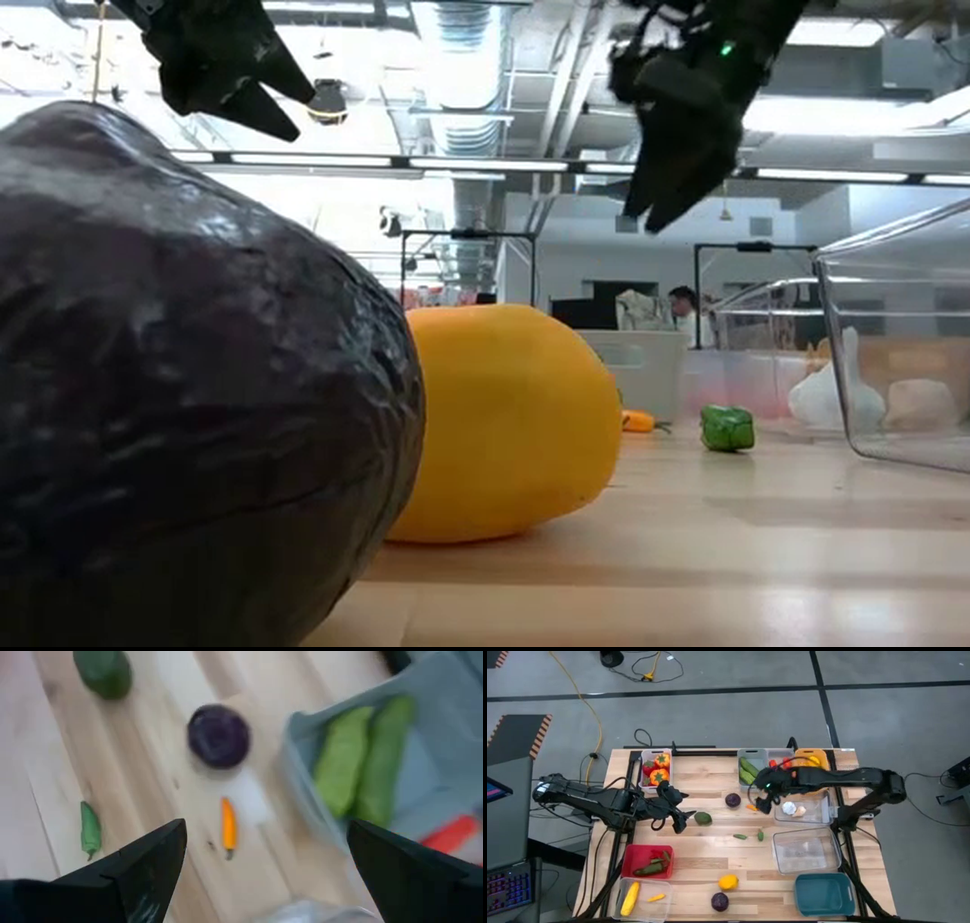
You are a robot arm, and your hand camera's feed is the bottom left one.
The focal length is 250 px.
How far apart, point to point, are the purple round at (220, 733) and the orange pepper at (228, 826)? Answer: 3.7 inches.
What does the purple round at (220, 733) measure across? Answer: 2.4 inches.
